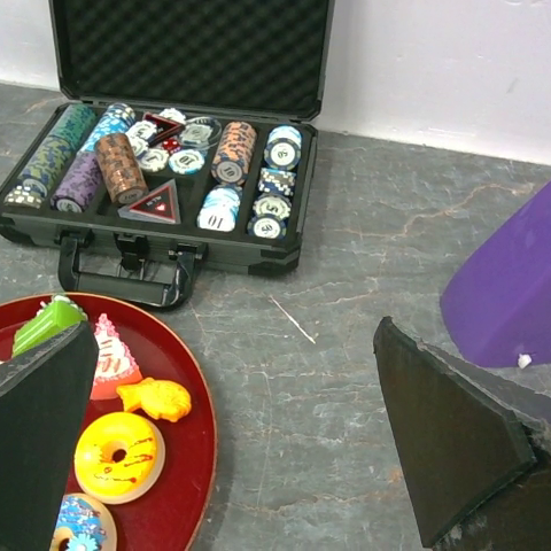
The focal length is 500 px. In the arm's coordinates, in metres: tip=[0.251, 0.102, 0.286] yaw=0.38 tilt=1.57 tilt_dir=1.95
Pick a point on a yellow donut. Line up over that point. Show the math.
Yellow donut: pixel (118, 458)
Where the gripper would land: (247, 538)
Offset right in the image ≈ -0.100 m
Offset up in the image ≈ 0.053 m
Image right, in the arm's axes = (cos(yaw), sin(yaw)) = (cos(0.38), sin(0.38)) = (0.929, 0.371)
Image up, in the arm's axes = (-sin(yaw), cos(yaw)) = (-0.371, 0.929)
Move = offset right · image right + offset up · image up = -0.100 · (0.929, 0.371) + 0.053 · (-0.371, 0.929) = (-0.113, 0.012) m
Goal = tip + move = (0.251, 0.102) + (-0.113, 0.012) = (0.138, 0.114) m
Length of the move = √((-0.113)² + 0.012²) = 0.114 m
Lined up to begin with (within 0.02 m)? 0.114 ≥ 0.02, so no
